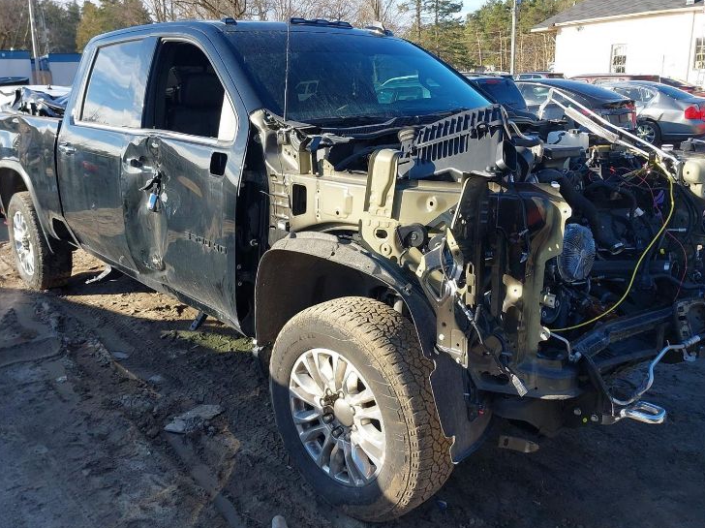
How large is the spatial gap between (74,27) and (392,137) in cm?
7691

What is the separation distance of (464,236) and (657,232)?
159cm

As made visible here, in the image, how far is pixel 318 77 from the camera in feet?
12.1

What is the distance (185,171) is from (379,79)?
1.27 meters

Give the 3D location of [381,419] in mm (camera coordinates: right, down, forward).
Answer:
(117, 634, 2733)

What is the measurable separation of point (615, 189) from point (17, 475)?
11.2 ft

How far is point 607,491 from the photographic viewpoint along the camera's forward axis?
10.5 feet

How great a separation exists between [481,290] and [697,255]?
1.70 metres

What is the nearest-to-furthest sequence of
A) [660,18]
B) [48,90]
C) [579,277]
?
[579,277]
[48,90]
[660,18]

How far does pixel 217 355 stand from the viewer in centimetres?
468

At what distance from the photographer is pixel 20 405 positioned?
13.3 feet

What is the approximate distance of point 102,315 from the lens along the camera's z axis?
5.54m

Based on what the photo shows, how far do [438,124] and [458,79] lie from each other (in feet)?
5.71

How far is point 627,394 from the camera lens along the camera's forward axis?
2.79 metres

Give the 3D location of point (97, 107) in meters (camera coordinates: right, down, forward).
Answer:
(-1.76, -1.08, 4.58)

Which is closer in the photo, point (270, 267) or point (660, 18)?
point (270, 267)

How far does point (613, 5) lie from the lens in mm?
30597

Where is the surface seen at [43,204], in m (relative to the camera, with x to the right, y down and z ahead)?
(-2.51, -0.48, 5.39)

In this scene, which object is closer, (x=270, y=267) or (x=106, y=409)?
(x=270, y=267)

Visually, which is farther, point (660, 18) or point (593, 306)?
point (660, 18)

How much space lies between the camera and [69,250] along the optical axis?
5.96 m

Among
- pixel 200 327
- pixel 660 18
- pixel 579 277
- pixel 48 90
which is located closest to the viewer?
pixel 579 277

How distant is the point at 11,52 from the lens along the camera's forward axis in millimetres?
38070
